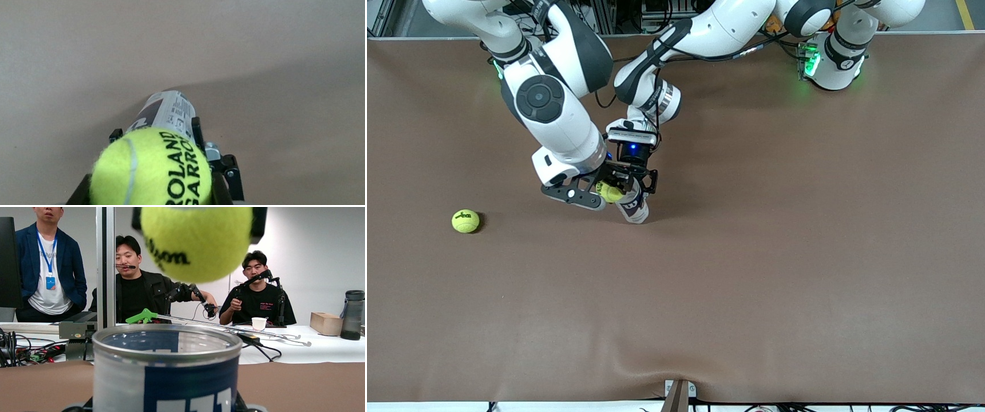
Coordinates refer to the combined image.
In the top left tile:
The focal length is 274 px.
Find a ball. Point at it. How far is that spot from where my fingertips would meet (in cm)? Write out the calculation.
Where the fingertips would meet: at (153, 184), depth ≈ 16.4 cm
Ball: at (153, 195), depth ≈ 11.7 cm
Forward = object depth − fingertip depth = 11.7 − 16.4 = -4.7 cm
Right of the fingertips ≈ 0.3 cm
Down from the fingertips ≈ -1.2 cm
Straight-line distance = √(forward² + right² + down²) = √((-4.7)² + 0.3² + (-1.2)²) = 4.9 cm
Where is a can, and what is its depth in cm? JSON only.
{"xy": [161, 111], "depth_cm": 24.0}
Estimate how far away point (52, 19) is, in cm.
40.5
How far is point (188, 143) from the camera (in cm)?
14.3
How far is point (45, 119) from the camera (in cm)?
43.6
